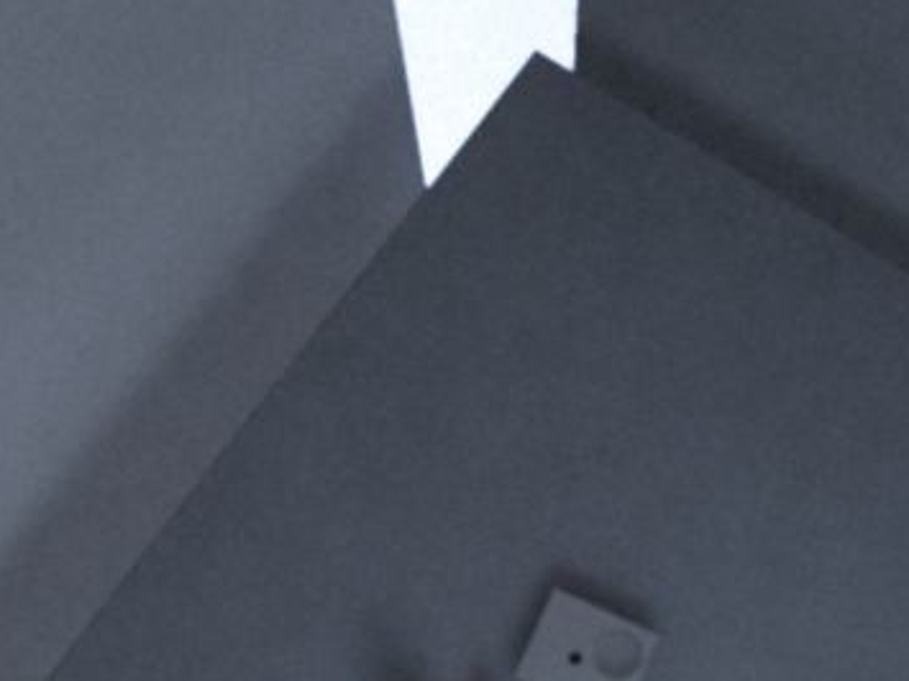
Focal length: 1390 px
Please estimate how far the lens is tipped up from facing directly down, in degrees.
20°

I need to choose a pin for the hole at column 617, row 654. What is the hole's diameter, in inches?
1.5 inches

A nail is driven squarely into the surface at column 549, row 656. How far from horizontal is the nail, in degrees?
90°

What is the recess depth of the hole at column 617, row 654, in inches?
0.5 inches

